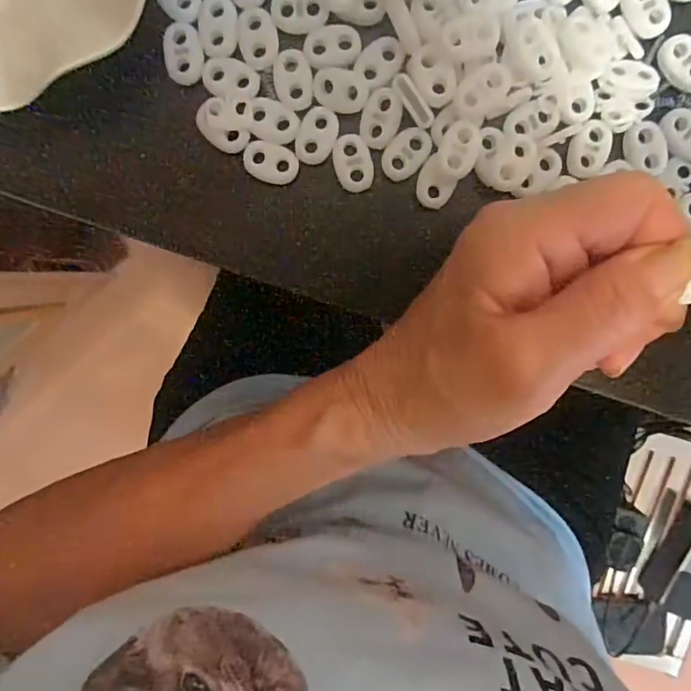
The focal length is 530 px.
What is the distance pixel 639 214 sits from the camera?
0.15 m

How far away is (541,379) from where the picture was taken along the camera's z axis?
0.15 metres

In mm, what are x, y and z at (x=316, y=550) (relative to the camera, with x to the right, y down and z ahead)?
(-13, 95, 246)

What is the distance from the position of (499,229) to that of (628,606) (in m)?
0.73

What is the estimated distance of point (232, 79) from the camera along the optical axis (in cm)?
21.0

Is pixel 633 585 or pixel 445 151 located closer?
pixel 445 151

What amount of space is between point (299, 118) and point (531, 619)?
23.7cm

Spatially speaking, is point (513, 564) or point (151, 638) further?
point (513, 564)

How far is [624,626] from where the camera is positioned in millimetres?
687

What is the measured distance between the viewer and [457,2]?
0.645 ft

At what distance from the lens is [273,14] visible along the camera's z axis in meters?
0.21

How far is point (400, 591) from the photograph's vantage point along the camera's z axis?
0.729ft

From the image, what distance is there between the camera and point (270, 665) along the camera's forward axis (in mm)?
164

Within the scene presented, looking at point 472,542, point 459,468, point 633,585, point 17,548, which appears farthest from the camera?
point 633,585

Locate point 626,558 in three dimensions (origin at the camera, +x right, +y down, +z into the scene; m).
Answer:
(0.343, 0.260, 0.650)

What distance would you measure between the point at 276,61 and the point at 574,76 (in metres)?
0.12

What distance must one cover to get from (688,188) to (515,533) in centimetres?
20.3

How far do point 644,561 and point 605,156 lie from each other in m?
0.67

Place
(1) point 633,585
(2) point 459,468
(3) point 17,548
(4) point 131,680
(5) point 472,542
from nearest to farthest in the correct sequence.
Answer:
(4) point 131,680
(3) point 17,548
(5) point 472,542
(2) point 459,468
(1) point 633,585

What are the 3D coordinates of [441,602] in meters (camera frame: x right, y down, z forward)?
(0.040, 0.108, 0.223)

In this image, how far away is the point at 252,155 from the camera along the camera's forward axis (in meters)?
0.21

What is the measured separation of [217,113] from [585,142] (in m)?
0.15

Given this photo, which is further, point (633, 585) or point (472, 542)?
point (633, 585)
